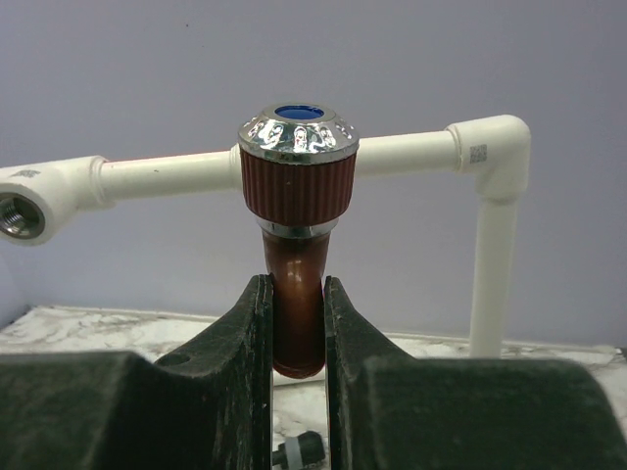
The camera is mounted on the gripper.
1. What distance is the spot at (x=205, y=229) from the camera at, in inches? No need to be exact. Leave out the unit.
26
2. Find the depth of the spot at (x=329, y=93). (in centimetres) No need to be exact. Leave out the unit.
51
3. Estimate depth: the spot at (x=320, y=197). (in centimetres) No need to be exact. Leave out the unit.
11
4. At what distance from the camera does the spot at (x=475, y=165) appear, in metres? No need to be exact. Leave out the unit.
0.23
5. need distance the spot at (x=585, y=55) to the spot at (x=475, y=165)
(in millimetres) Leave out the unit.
332
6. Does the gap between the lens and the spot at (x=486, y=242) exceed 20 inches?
no
